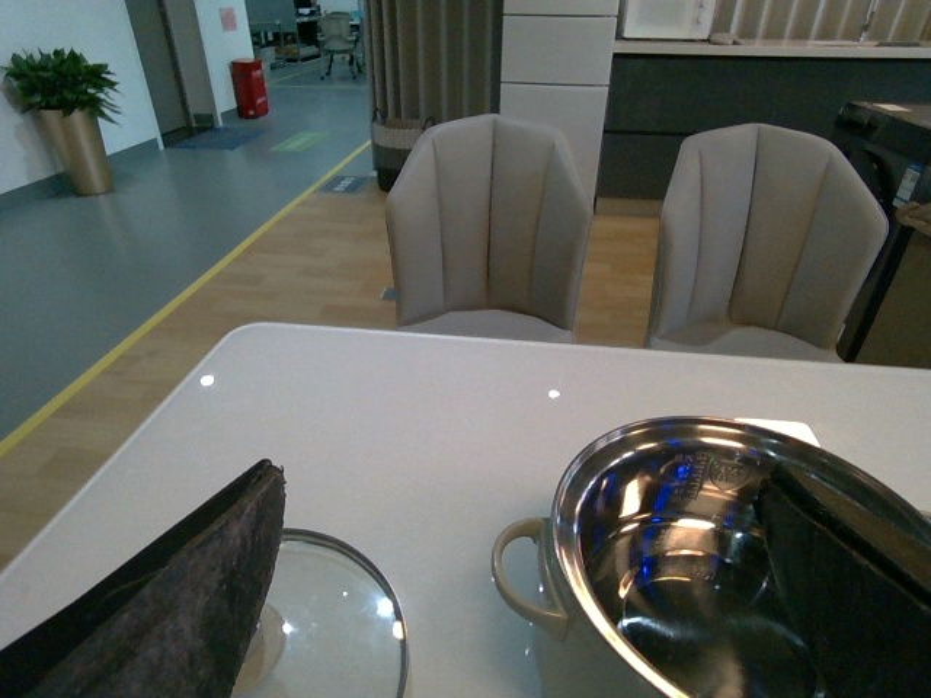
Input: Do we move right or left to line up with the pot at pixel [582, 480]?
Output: right
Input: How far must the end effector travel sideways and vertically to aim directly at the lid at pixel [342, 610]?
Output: left: 0.105 m and down: 0.334 m
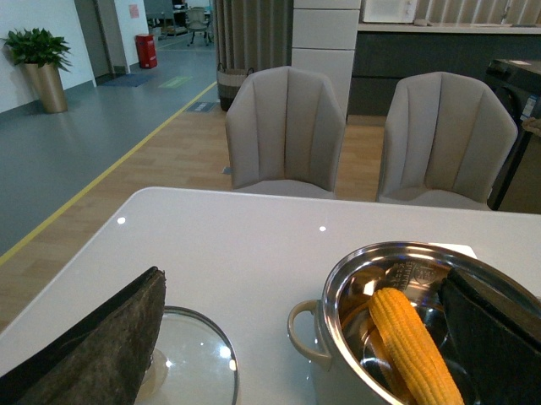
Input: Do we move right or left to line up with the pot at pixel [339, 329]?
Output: right
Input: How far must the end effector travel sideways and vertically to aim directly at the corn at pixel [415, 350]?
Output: right: 0.145 m and down: 0.239 m
